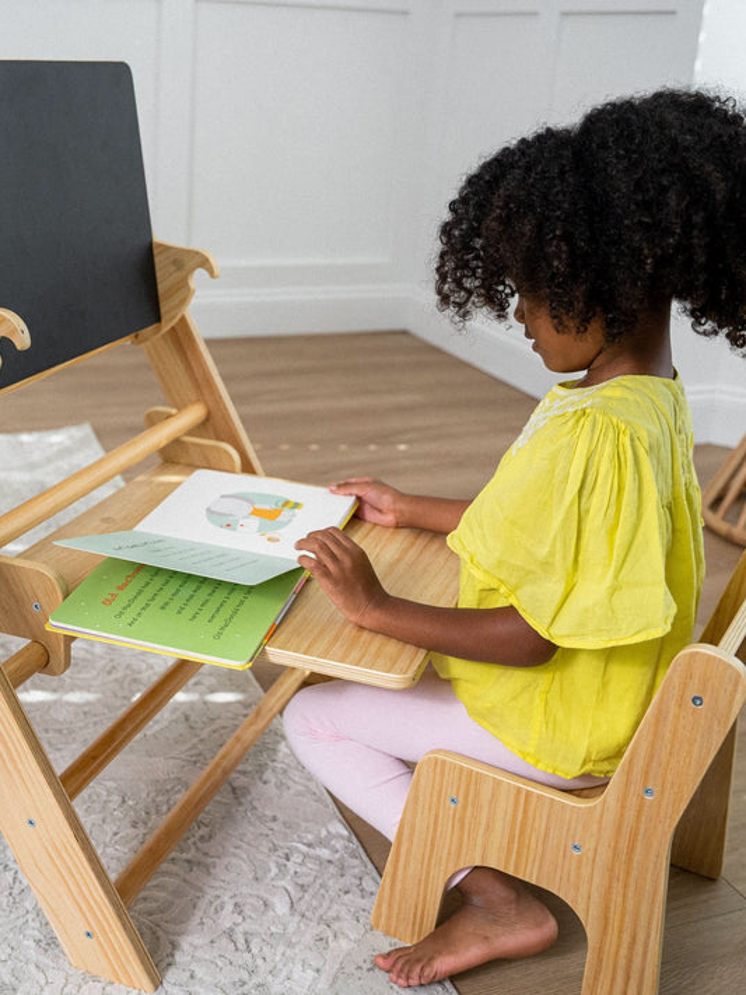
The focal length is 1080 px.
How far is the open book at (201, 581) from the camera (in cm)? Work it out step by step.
Opposite edges: (48, 627), (354, 499)
Real size: about 32.6 cm
Size in the image = sqrt((354 - 48)^2 + (627 - 499)^2) = 332 px
Distance from the camera = focal length * real size / size in the image = 1080 * 32.6 / 332 = 106.0 cm
